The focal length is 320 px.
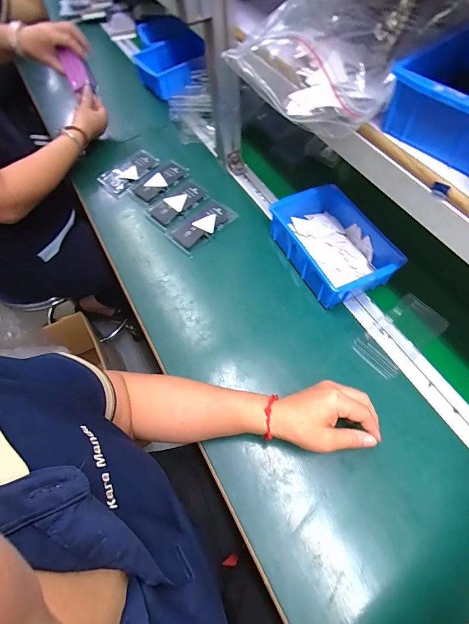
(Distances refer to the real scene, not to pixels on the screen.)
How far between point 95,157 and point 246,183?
1.223 ft

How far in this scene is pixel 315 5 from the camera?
320mm

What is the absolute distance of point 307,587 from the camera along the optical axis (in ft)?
1.164

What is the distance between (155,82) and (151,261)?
1.691ft

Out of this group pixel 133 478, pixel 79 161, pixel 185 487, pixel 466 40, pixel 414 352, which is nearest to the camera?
pixel 133 478

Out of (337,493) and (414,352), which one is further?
(414,352)

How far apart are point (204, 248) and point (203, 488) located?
404mm

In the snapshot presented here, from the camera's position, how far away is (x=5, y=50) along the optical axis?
0.777 m

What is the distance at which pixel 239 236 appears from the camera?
23.14 inches

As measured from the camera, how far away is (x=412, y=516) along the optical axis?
0.376m

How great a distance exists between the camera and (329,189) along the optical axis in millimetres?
565

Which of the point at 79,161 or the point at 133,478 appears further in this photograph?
the point at 79,161

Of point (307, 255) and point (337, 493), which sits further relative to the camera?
point (307, 255)

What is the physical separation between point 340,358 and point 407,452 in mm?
145

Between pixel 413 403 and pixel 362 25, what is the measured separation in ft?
1.519

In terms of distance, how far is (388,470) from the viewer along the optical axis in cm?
39.7

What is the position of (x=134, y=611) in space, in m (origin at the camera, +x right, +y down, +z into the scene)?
(-0.060, 0.181, 0.194)

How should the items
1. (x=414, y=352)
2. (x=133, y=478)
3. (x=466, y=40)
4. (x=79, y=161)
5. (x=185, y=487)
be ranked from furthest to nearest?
(x=79, y=161) > (x=185, y=487) > (x=414, y=352) > (x=466, y=40) > (x=133, y=478)

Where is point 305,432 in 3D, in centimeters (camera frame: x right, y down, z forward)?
(7.8, 13.3, 35.3)

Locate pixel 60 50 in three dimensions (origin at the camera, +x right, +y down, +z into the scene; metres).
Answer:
(-0.404, -0.607, 0.746)

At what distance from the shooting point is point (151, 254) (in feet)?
1.935

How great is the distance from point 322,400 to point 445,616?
242mm

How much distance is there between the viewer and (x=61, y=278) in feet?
2.732
